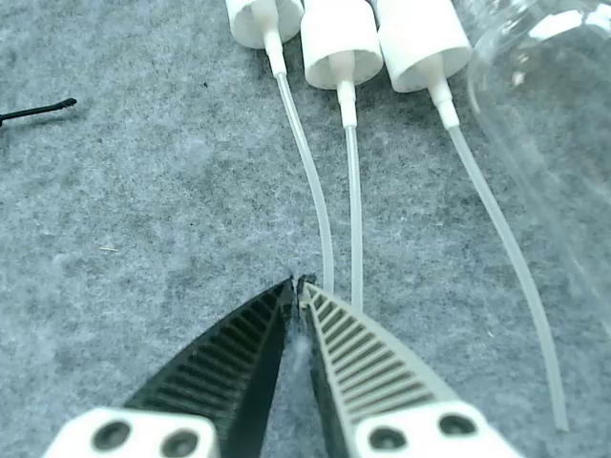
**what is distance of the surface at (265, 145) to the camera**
Approx. 14.2 centimetres

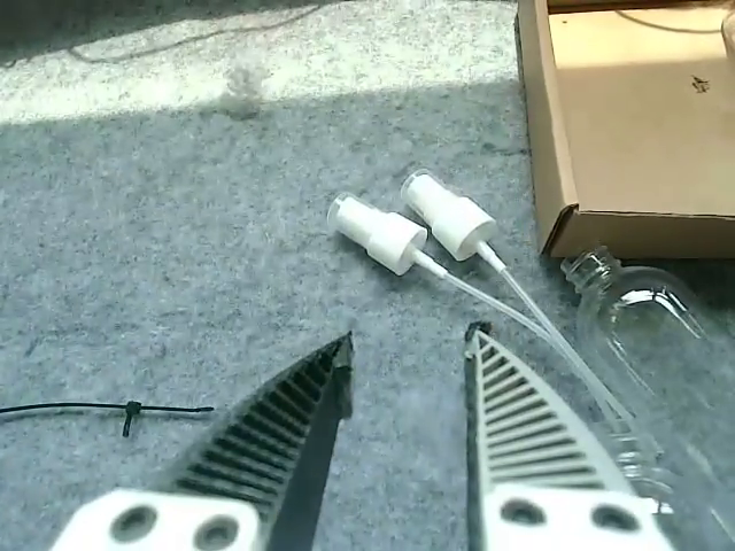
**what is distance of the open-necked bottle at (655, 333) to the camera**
Approx. 21.0 centimetres

